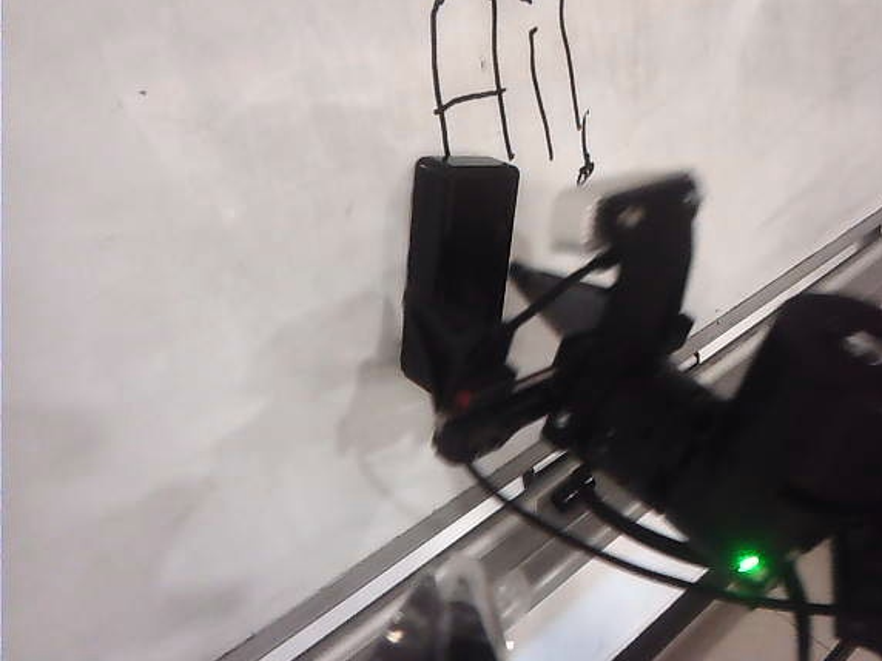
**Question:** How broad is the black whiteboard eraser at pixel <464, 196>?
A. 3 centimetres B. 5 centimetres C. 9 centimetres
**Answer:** B.

